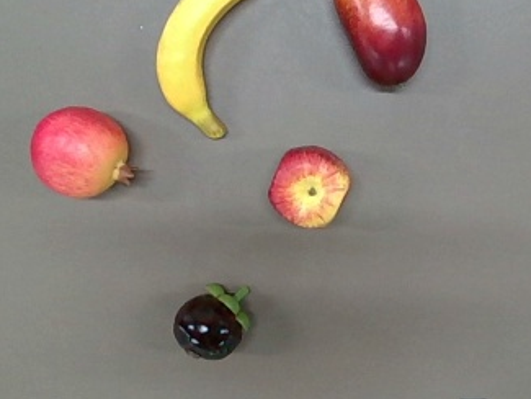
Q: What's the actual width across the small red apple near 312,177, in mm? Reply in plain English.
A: The real-world width of the small red apple near 312,177 is close to 59 mm.
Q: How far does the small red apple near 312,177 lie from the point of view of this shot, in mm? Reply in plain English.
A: The picture puts the small red apple near 312,177 at a depth of 520 mm.
